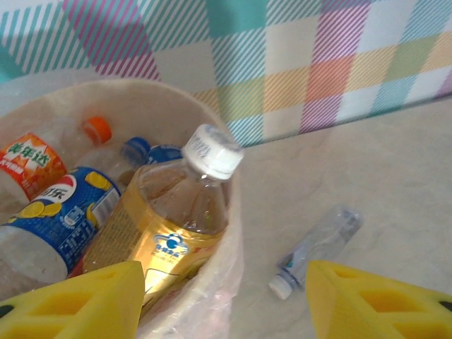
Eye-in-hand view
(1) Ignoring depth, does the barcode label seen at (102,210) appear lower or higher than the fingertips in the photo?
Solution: higher
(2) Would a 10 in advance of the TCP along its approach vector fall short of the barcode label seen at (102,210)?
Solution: no
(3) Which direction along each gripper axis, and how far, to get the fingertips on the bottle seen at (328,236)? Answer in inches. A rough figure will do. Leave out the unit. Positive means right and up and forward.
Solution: [+6, -8, +10]
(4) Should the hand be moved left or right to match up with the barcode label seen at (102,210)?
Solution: left
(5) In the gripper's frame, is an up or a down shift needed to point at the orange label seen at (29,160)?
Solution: down
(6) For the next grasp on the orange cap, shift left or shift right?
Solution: left
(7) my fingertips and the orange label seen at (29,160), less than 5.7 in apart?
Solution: no
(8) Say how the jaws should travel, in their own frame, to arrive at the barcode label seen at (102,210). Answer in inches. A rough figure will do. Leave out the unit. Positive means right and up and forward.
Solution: [-4, -2, +5]
